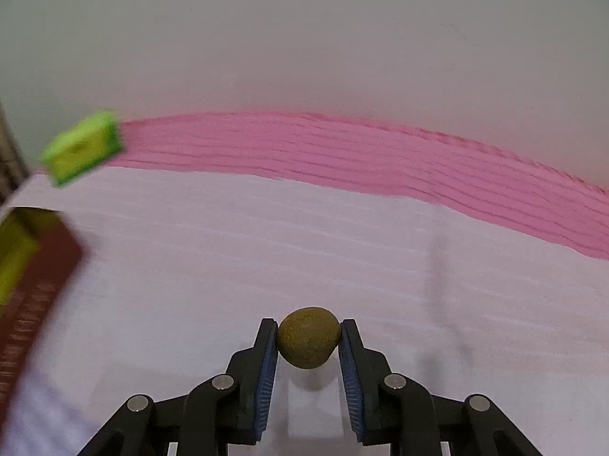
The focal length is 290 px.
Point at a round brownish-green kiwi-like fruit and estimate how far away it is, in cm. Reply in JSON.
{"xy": [310, 331], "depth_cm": 10.5}
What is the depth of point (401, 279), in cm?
17.6
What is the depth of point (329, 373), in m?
0.140
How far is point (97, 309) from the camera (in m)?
0.170
